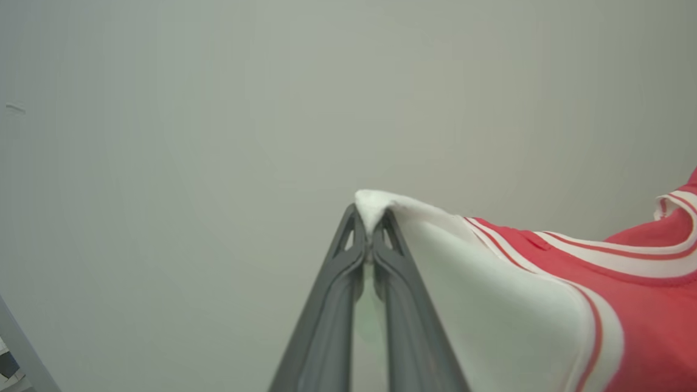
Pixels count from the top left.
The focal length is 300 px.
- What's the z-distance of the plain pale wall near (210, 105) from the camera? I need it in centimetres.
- 33.4 cm or so.
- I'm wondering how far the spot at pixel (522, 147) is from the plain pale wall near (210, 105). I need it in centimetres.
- Just about 38.5 cm.
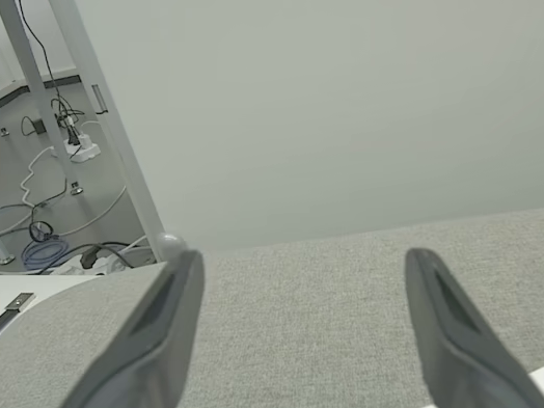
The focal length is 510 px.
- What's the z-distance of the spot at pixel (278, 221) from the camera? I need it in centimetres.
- 66.4 cm or so.
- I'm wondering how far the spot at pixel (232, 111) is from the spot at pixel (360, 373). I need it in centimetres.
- Just about 40.0 cm.
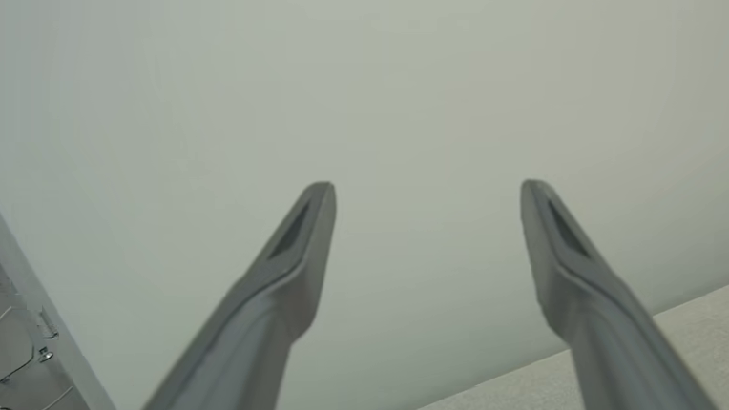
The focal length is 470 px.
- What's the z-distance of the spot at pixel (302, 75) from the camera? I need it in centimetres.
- 48.8 cm or so.
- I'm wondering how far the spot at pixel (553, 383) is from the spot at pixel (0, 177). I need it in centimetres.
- Just about 57.0 cm.
